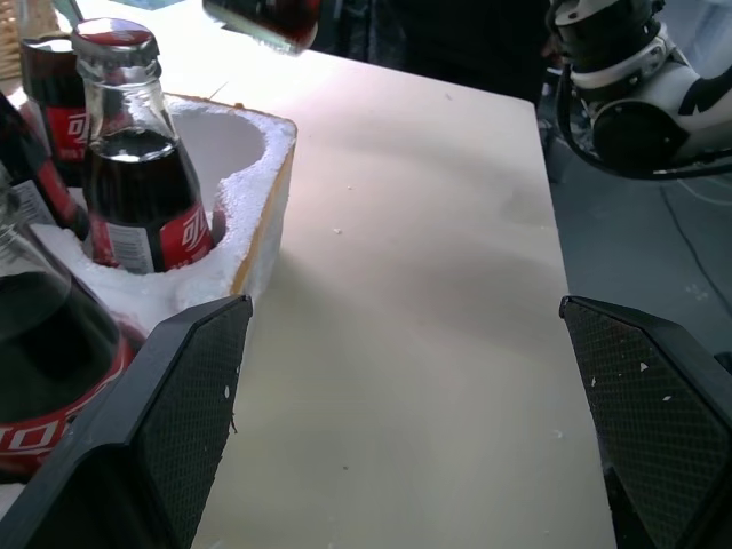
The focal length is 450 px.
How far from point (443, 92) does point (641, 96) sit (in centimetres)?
33.1

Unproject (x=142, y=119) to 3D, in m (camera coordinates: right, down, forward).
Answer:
(-0.086, -0.061, 0.172)

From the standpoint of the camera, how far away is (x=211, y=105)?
27.8cm

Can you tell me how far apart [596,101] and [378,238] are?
203 millimetres

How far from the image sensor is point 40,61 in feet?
0.728

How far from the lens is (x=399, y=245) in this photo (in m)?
0.370

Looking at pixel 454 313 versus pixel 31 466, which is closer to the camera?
pixel 31 466

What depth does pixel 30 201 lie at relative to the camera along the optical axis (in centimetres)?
19.4

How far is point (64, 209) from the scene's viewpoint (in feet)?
0.684

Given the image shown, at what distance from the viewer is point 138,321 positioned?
173 mm

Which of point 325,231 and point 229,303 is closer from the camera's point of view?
point 229,303

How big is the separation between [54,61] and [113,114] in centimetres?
9.4

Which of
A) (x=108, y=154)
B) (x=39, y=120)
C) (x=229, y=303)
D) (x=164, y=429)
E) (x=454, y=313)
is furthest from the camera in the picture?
(x=454, y=313)

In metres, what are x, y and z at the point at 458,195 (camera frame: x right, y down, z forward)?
(0.090, -0.079, 0.438)

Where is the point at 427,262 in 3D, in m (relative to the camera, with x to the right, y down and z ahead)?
(0.049, -0.011, 0.361)

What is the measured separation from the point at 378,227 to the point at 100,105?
0.244 m

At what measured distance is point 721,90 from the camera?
305 mm

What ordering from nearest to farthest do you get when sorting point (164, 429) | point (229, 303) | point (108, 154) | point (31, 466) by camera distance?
point (164, 429), point (229, 303), point (31, 466), point (108, 154)

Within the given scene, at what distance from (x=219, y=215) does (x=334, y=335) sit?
0.111 metres

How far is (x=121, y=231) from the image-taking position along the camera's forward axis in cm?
18.5

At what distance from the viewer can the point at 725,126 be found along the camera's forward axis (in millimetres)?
306

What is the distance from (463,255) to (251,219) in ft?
0.678
